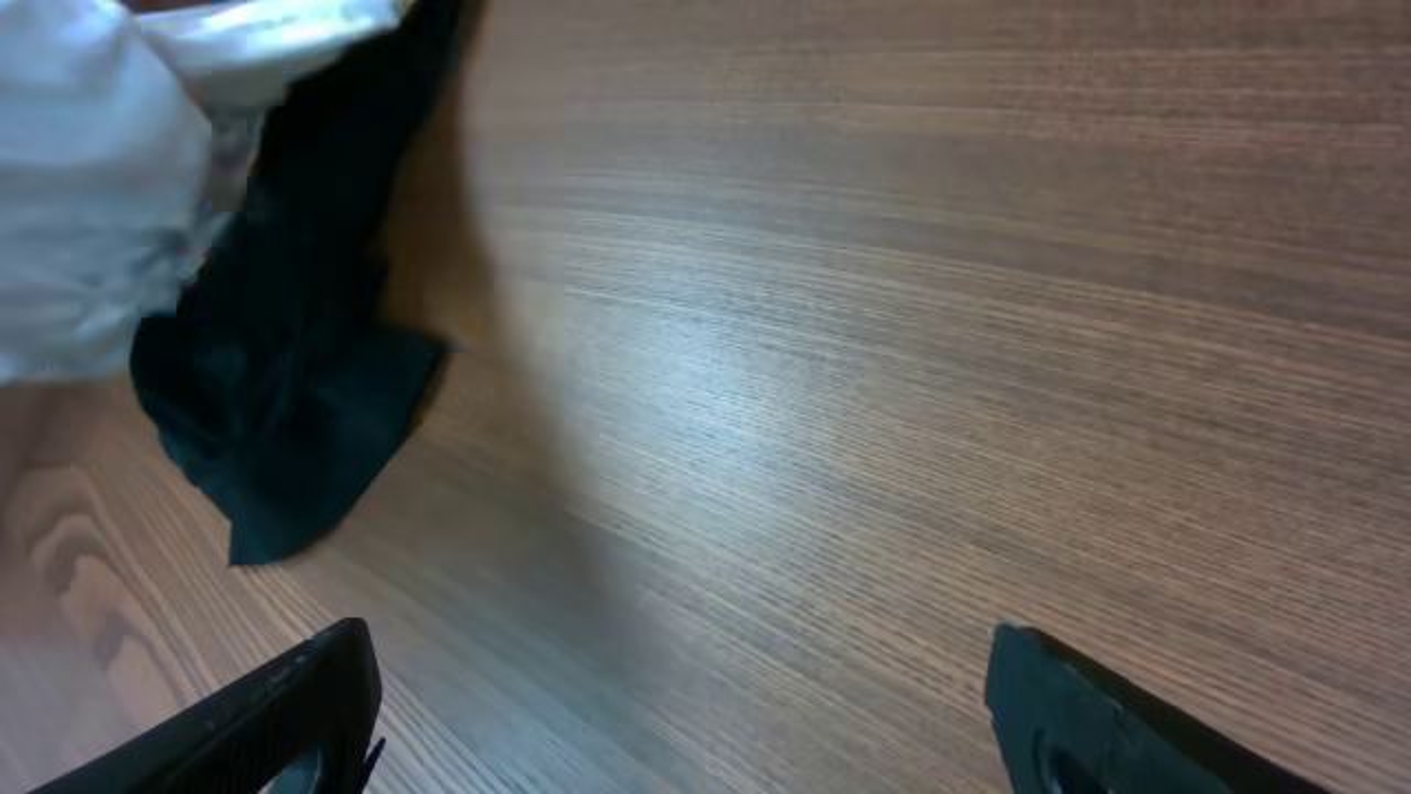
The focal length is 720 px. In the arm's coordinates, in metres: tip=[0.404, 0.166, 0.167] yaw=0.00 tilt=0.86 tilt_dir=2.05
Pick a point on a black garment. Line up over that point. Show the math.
Black garment: at (281, 382)
Going straight down, the gripper lands at: (946, 639)
Offset right in the picture ≈ -0.356 m
Offset up in the picture ≈ 0.137 m
Picture right, in the arm's axes = (cos(yaw), sin(yaw)) = (cos(0.00), sin(0.00)) = (1.000, 0.000)
Picture up, in the arm's axes = (-sin(yaw), cos(yaw)) = (0.000, 1.000)
Move = offset right × picture right + offset up × picture up = -0.356 × (1.000, 0.000) + 0.137 × (0.000, 1.000) = (-0.356, 0.137) m
Goal = tip + move = (0.404, 0.166) + (-0.356, 0.137) = (0.048, 0.303) m
Distance to move = √((-0.356)² + 0.137²) = 0.381 m
Lined up before the move (within 0.02 m)? 0.381 ≥ 0.02, so no
